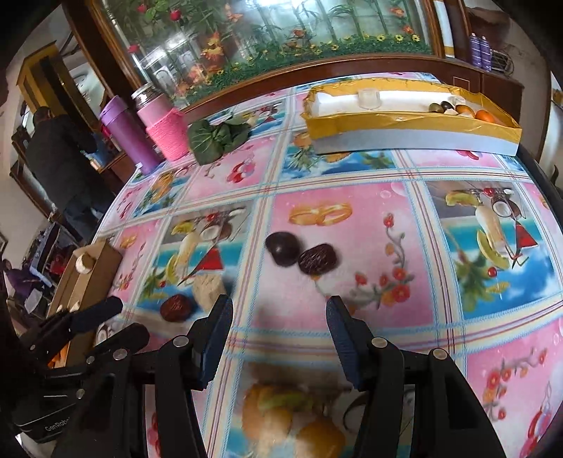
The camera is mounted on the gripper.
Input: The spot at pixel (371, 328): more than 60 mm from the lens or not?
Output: Yes.
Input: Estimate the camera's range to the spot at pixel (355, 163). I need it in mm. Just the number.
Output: 205
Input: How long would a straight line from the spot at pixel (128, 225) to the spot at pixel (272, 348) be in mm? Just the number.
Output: 341
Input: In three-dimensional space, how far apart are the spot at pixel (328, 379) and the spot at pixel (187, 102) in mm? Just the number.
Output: 1540
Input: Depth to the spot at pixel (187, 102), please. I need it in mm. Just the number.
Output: 1101
